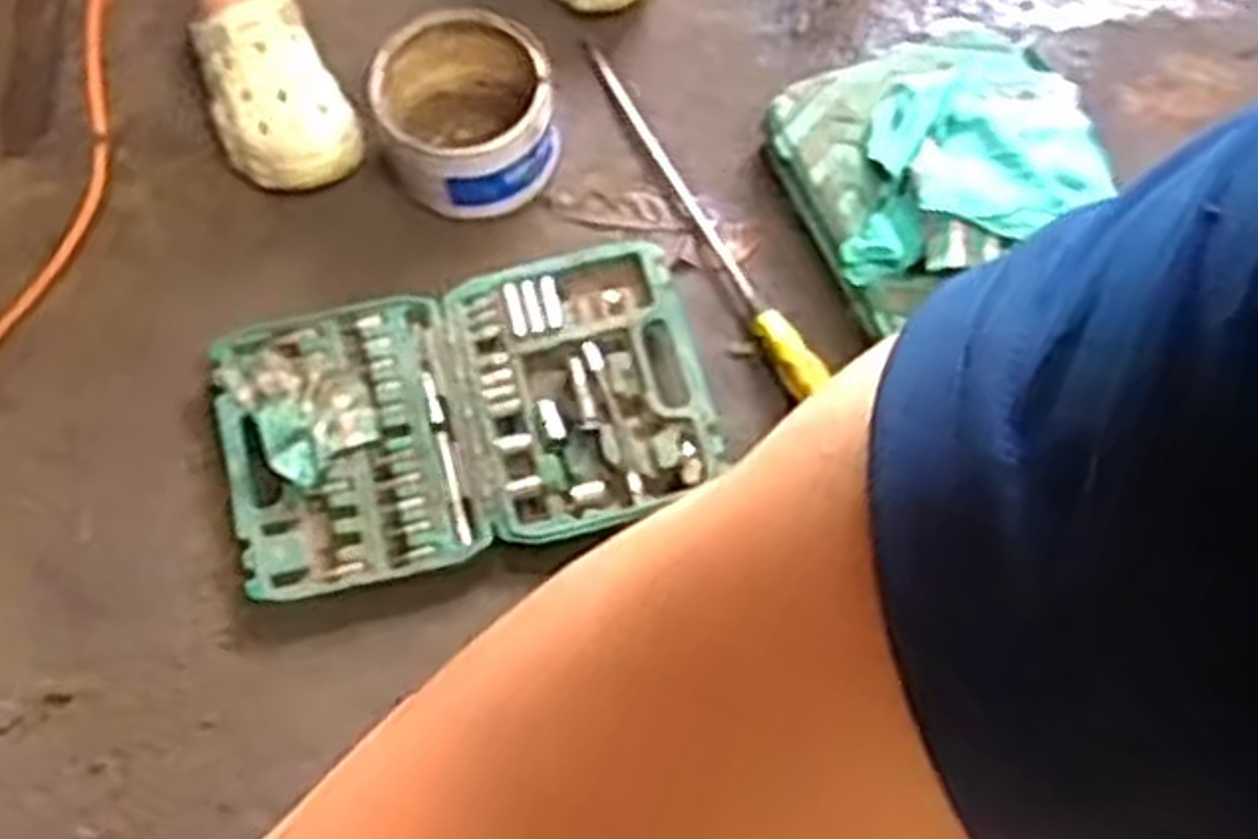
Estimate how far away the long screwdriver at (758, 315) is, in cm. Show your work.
Edges: (585, 46), (816, 394)
Physical size across the line of sight ≈ 37.0 cm
Size in pixels = √((816 − 585)² + (394 − 46)²) = 418 px
Focal length ≈ 1320 px
Distance from the camera = focal length × physical size / size in pixels = 1320 × 37.0 / 418 = 116.8 cm
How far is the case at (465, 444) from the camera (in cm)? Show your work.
Edges: (225, 477), (702, 367)
Physical size across the line of sight ≈ 40.7 cm
Size in pixels = √((702 − 225)² + (477 − 367)²) = 490 px
Distance from the camera = focal length × physical size / size in pixels = 1320 × 40.7 / 490 = 109.6 cm
